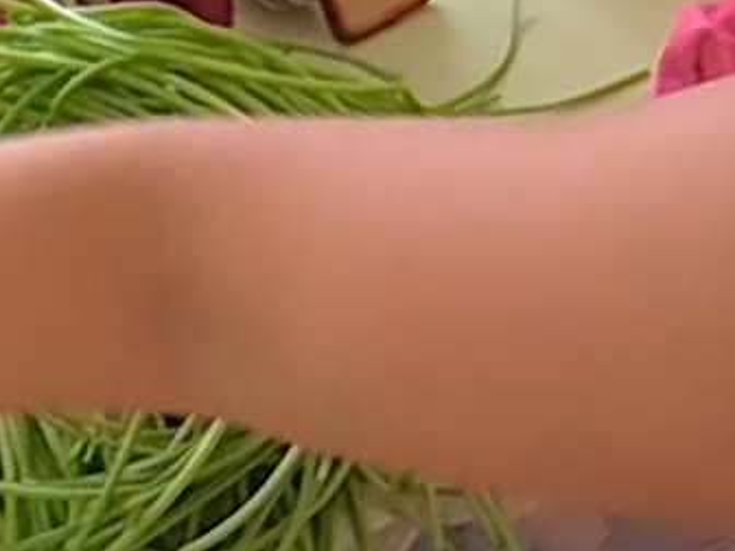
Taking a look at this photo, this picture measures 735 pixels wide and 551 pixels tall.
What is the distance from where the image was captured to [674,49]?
0.646 m

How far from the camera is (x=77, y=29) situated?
1.775 ft

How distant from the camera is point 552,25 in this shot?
75.7 cm

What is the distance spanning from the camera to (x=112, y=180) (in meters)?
0.339

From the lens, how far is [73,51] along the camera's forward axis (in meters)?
0.542

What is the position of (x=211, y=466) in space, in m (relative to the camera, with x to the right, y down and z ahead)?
(-0.055, 0.067, 0.449)

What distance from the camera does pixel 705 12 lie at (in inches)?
25.78

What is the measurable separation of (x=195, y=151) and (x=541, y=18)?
456mm

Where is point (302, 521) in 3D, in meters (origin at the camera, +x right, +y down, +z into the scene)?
(-0.024, 0.089, 0.470)

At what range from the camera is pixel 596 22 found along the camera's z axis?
2.512 feet

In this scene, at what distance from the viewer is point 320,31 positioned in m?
0.733

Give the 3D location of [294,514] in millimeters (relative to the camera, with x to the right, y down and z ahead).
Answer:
(-27, 87, 468)

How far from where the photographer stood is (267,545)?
464mm
